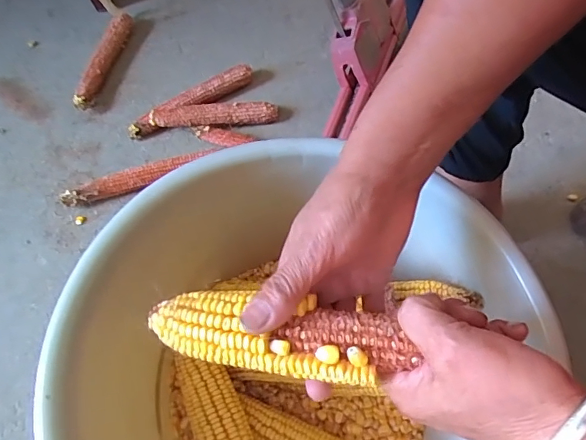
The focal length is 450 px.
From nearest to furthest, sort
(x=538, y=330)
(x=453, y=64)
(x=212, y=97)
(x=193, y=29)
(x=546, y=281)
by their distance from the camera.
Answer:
1. (x=453, y=64)
2. (x=538, y=330)
3. (x=546, y=281)
4. (x=212, y=97)
5. (x=193, y=29)

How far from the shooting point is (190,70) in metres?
0.822

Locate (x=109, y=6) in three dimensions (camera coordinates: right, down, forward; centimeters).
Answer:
(-33.2, -38.7, 81.0)

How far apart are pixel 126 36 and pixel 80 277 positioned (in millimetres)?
612

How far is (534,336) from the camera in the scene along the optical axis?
322mm

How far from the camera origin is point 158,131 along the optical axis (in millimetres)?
738

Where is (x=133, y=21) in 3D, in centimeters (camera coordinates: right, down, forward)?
(-29.1, -36.2, 81.5)

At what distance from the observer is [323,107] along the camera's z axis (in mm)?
788

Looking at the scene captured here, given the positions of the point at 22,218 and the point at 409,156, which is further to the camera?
the point at 22,218

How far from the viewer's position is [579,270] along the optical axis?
0.657 metres

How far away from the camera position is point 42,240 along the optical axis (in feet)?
2.213

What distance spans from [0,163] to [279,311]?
2.242ft

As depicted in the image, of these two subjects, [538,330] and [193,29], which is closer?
[538,330]

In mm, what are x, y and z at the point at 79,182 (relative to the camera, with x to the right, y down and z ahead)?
(-335, -59, 702)

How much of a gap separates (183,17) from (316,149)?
62.3 centimetres

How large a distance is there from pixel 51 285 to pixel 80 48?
42.9 centimetres

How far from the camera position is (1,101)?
761 millimetres

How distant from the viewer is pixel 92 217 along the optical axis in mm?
689

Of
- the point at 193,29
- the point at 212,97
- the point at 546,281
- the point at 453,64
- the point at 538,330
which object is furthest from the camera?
the point at 193,29

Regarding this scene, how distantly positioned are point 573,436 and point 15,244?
28.37 inches

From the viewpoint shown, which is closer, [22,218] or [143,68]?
[22,218]

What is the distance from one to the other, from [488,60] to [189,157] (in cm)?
52.8

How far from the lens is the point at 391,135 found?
0.853 feet
